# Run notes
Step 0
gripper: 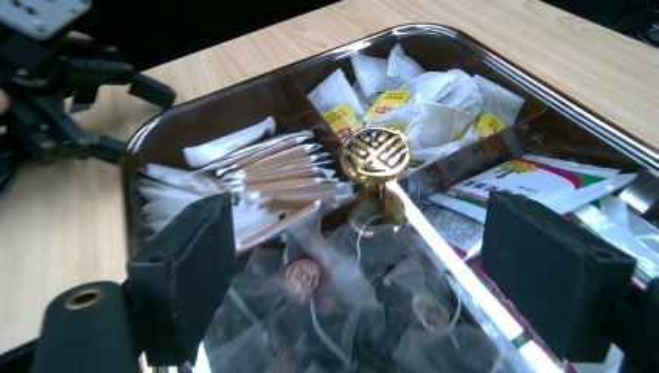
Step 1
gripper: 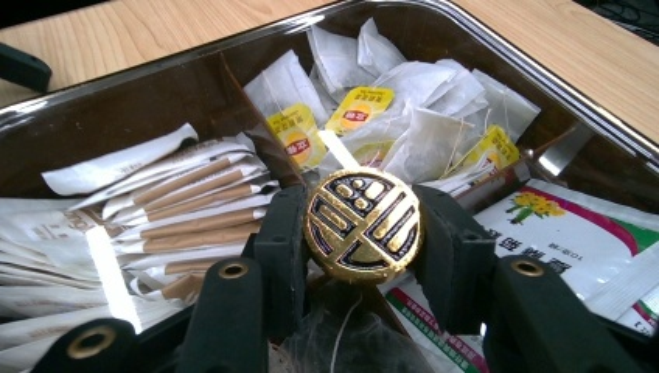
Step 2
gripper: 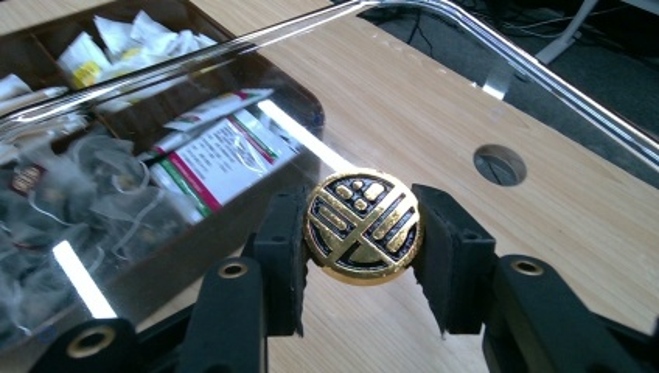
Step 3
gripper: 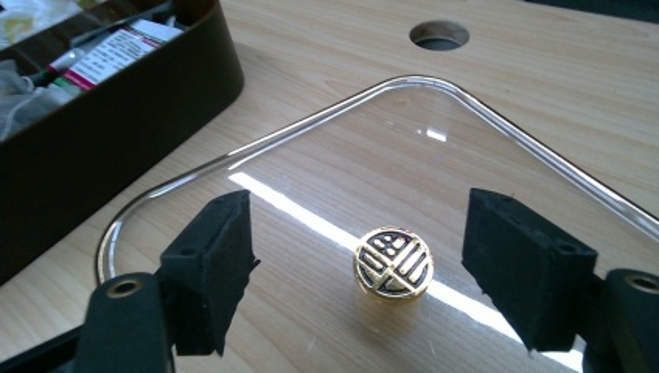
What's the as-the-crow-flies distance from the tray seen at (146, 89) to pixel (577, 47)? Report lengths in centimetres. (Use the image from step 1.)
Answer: about 31.9 centimeters
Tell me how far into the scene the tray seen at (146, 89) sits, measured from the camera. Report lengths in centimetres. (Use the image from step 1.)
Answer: about 16.3 centimeters
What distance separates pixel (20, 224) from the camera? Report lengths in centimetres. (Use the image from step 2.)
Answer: about 19.2 centimeters
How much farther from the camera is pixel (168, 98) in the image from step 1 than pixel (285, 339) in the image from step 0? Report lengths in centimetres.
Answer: 3.5 centimeters
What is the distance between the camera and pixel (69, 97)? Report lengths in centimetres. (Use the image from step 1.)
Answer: about 14.8 centimeters
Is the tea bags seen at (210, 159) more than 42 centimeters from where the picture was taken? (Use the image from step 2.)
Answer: nope
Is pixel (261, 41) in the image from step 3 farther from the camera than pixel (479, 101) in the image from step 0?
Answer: yep
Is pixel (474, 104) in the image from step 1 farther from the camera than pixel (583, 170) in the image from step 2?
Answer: nope
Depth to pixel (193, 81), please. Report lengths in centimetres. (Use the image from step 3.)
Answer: about 22.0 centimeters
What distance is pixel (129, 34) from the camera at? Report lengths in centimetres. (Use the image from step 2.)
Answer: about 31.7 centimeters
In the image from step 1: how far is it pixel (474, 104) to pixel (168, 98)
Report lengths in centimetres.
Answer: about 15.3 centimeters
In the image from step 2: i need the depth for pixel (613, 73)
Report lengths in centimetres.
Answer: about 161.0 centimeters
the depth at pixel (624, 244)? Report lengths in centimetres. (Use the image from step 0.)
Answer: about 14.8 centimeters
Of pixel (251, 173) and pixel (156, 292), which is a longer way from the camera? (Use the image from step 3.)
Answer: pixel (251, 173)
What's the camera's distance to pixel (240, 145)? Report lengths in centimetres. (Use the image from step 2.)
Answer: about 24.1 centimeters
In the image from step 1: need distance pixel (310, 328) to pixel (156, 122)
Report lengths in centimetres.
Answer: about 13.7 centimeters
